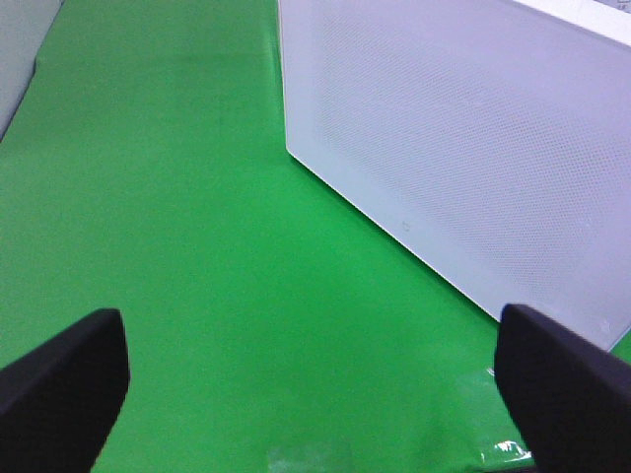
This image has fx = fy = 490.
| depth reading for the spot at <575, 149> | 27 cm |
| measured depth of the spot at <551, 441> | 10 cm |
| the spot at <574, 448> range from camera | 9 cm |
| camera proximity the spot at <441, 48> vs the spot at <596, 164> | The spot at <596, 164> |
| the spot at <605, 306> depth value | 31 cm |
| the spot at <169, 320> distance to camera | 42 cm |
